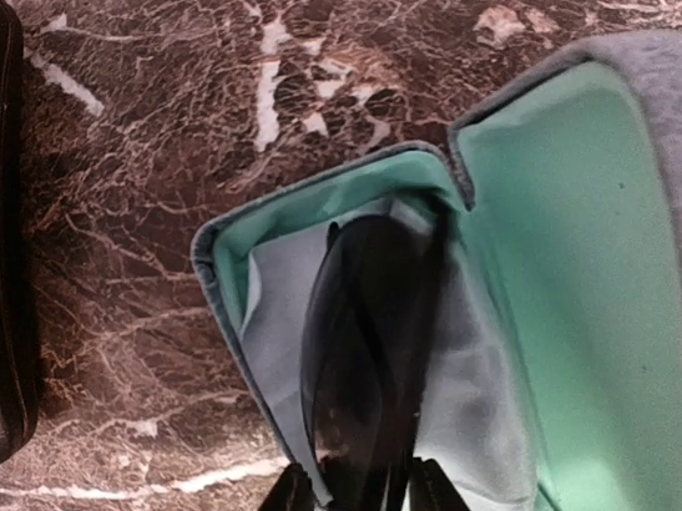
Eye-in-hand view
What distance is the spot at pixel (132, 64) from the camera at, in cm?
approx. 11 cm
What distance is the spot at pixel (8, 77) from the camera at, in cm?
approx. 10 cm
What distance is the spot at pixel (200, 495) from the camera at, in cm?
approx. 13 cm
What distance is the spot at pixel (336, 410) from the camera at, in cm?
approx. 10 cm
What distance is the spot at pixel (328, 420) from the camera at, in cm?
approx. 10 cm
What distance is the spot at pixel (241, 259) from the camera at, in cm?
approx. 11 cm
